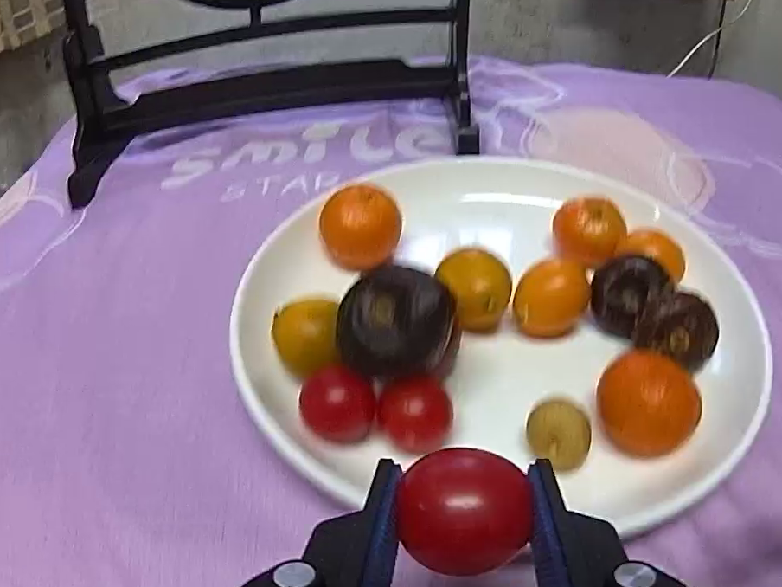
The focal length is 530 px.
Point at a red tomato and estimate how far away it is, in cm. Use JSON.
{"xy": [464, 511], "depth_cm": 10.2}
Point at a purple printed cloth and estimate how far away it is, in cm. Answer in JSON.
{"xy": [80, 382], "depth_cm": 23.0}
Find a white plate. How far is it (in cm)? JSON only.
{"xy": [657, 485], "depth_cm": 19.4}
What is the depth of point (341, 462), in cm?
19.8
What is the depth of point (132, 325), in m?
0.259
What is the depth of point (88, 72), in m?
0.340
